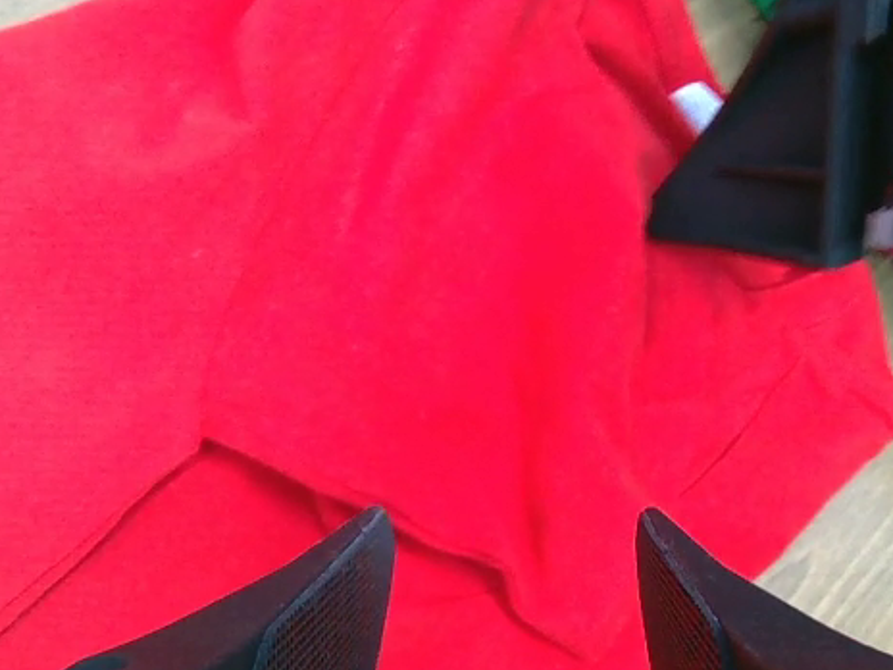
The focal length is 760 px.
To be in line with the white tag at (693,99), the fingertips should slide 6 centimetres right.
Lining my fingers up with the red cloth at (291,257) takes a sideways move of 6 centimetres left.
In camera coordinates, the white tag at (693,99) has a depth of 28 centimetres.
